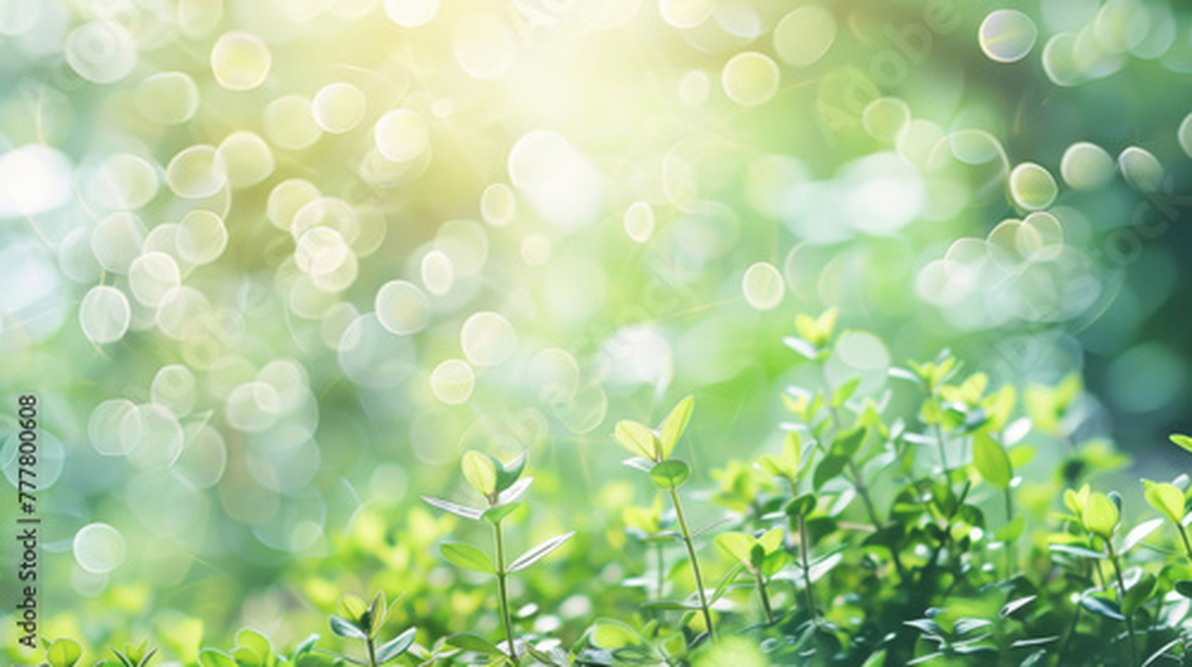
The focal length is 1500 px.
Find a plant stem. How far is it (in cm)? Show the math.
Position in the image: (694, 563)
Edges: (673, 487), (714, 639)
Span in the image = sqrt((714 - 673)^2 + (639 - 487)^2) = 157 px
Physical span: about 4.5 cm
Distance = focal length * physical span / span in the image = 1500 * 4.5 / 157 = 43.0 cm
